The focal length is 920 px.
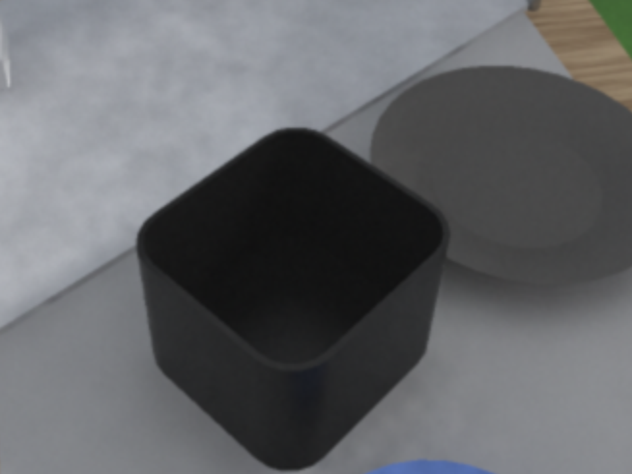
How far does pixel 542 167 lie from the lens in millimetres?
494

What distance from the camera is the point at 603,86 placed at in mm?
546

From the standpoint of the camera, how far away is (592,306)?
0.441m

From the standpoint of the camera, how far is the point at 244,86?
528 mm

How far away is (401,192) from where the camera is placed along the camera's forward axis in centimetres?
38.4

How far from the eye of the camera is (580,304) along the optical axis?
1.447 feet

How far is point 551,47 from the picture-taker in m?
0.568

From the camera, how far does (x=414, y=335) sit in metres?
0.391

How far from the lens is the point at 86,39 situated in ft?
1.807
